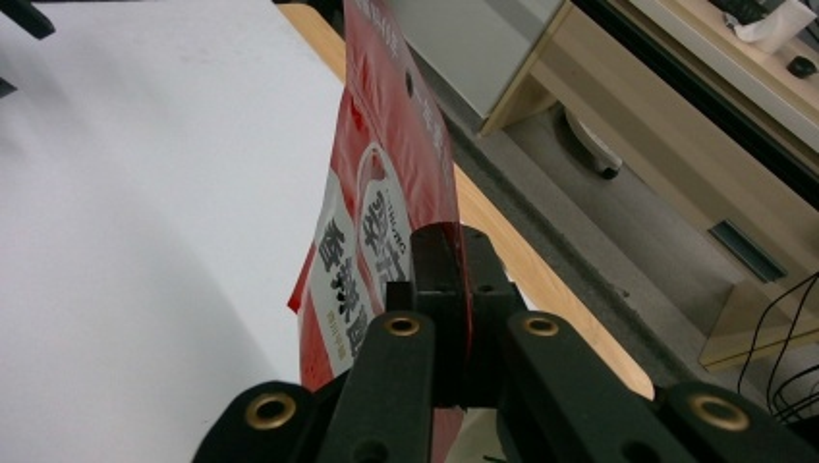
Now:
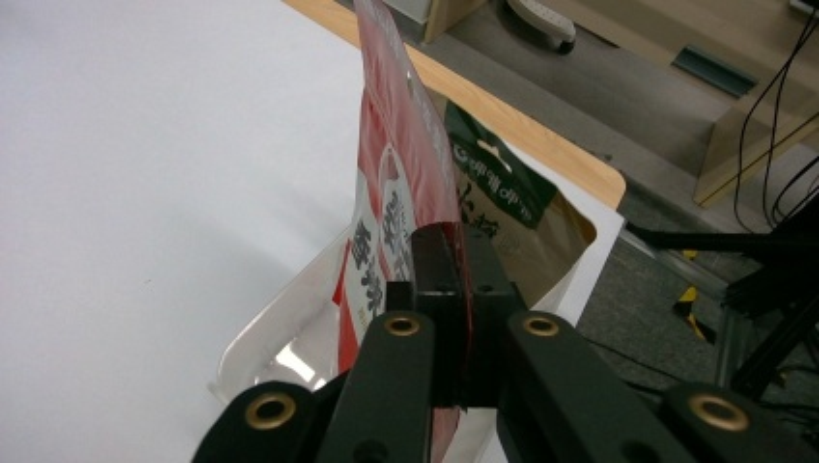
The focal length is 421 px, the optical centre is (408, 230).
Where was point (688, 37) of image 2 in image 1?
[730, 213]
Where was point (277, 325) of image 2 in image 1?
out of view
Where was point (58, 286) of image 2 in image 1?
[122, 411]
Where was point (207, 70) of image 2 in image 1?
[301, 190]
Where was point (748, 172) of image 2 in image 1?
[760, 353]
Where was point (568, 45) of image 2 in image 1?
[612, 172]
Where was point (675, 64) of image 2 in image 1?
[711, 232]
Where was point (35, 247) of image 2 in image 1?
[111, 361]
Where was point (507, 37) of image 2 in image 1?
[557, 148]
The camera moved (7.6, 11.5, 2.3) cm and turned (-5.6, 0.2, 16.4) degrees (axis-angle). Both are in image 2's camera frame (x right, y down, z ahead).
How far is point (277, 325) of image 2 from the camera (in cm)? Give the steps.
Same point in image 1: out of view, so can't triangulate
Estimated depth ~ 28.2 cm
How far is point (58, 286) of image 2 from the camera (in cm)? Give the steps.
Same point in image 1: (122, 411)
Lens distortion: small
With the camera's turn undone = (122, 411) rotated by (5.6, -0.2, -16.4) degrees = (187, 434)
Parallax in y = 434 - 286 = 148 px
Pixels from centre = 434 - 230 = 204 px
Depth = (focal length * move down - pixels from centre * move ahead) / parallax = (421 * 11.5 - 204 * 2.3) / 148 = (4841.5 - 469.2) / 148 = 4372.3 / 148 = 29.5 cm
